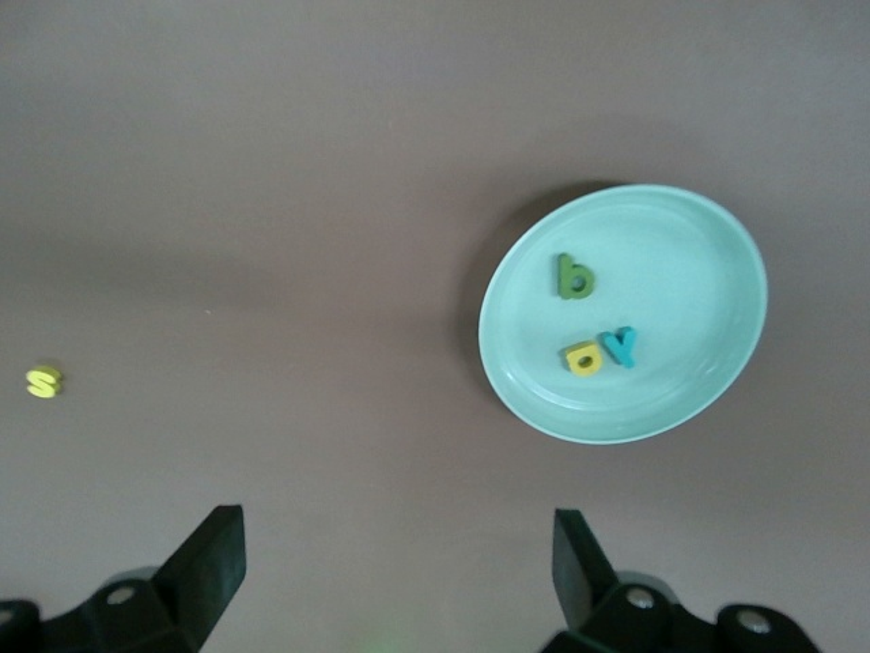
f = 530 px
What's the left-right separation from the fingertips to the yellow letter @ (586, 361) in cm?
Answer: Right 13 centimeters.
How far in front of the tool tip does the dark green letter @ (574, 278) sit along the tool axis, ignoring sideways offset in cm?
Answer: 21 centimeters.
I'm trying to aim at the green plate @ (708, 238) — tell me the sideways and up/down shift. Use cm.
Answer: Right 19 centimeters, then up 10 centimeters.
How far must the jaws travel forward to reach the level of the yellow letter @ (586, 361) in cm?
Answer: 24 centimeters.
Please give the horizontal and the vertical move that line up the jaws with the dark green letter @ (574, 278). Use cm.
Answer: Right 11 centimeters, then up 7 centimeters.
what is distance of the green plate to the camera
Use cm.
Answer: 35 centimeters.
